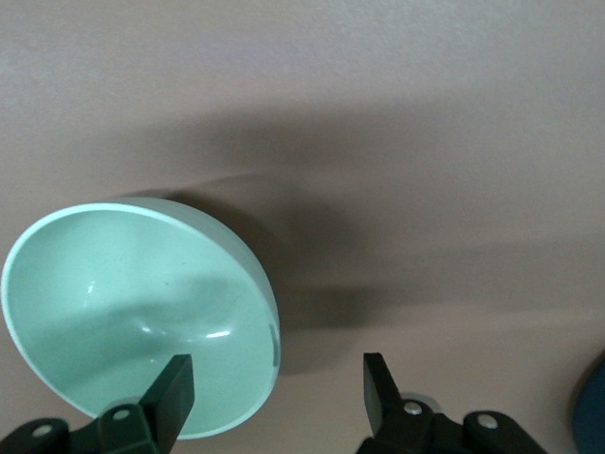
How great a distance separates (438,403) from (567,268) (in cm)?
11.2

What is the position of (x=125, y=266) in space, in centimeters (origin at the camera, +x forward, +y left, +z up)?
(21.6, 10.3, -2.3)

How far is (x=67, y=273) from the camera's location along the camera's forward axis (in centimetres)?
20.1

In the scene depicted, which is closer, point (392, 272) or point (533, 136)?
point (533, 136)

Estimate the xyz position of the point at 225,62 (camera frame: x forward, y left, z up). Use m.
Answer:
(0.174, 0.036, 0.077)

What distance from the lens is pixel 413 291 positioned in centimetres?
21.0

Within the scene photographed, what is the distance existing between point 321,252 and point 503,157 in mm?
101

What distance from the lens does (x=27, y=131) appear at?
0.199m

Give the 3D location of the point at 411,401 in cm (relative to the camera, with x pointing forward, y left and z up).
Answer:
(11.2, -3.3, -5.3)

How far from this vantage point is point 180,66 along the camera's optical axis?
0.177 m

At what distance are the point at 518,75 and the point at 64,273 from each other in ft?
0.798

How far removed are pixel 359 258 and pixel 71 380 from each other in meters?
0.171

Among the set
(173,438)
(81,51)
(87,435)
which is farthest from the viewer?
(81,51)

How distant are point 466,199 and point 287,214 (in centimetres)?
9.1

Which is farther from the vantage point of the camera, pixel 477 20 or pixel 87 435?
pixel 477 20

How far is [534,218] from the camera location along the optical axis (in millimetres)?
186

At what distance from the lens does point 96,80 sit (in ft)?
0.604

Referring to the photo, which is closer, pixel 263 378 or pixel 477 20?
pixel 477 20

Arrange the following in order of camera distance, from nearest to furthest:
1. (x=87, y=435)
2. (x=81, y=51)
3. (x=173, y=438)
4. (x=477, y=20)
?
(x=87, y=435), (x=173, y=438), (x=477, y=20), (x=81, y=51)

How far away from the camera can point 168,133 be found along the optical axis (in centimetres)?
19.0

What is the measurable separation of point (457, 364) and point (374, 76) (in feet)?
0.569

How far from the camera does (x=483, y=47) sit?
160 millimetres

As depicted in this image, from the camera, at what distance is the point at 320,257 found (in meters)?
0.208
